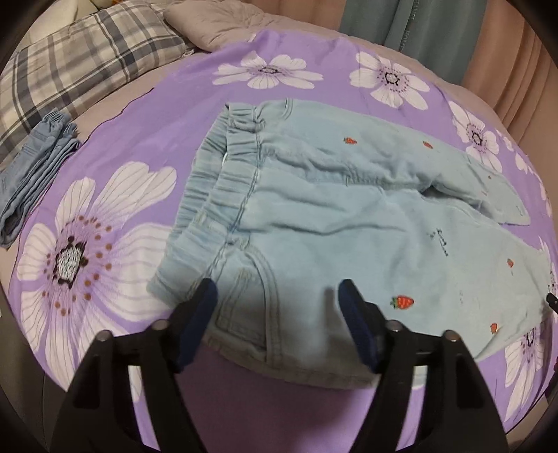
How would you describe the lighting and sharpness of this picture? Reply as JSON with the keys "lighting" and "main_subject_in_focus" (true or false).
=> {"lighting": "bright and even", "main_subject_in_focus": true}
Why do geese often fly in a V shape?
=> Flying in a V lets each bird save energy by riding the rising air from the wings of the bird ahead.
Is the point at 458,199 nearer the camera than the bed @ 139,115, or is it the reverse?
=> point at 458,199
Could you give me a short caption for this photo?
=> Gripper reaching over a flowery purple bed
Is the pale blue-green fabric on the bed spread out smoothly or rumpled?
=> Rumpled, with folds
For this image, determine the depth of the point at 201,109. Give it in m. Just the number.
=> 0.253
